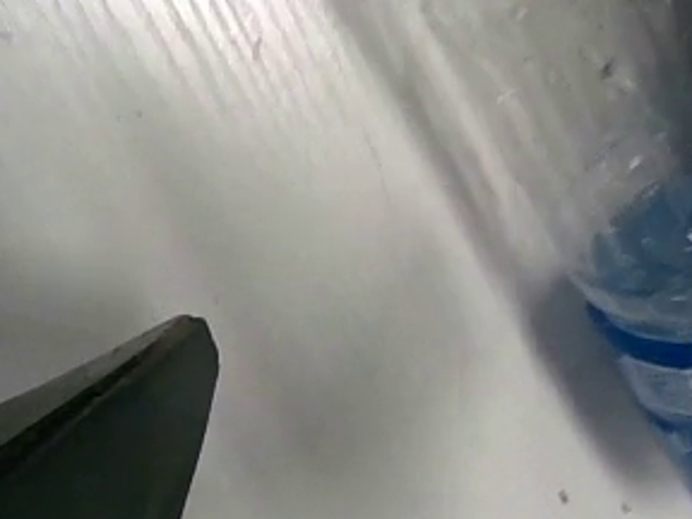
Query: Farther one, the point at <231, 378> or the point at <49, 440>?
Result: point at <231, 378>
Query: I'd like the distance from the camera to the point at <18, 488>. Give it in metres.
Result: 0.098
Query: For this image, determine the depth of the point at <652, 327>. Give it in metres.
Result: 0.170
Query: What distance separates the point at <152, 20> from the camera in metres?
Result: 0.171
Query: What depth does the camera see the point at <577, 380> at in metres?
Result: 0.229
Query: Along the viewing direction, how far away is the point at <236, 200> in metres?
Result: 0.185
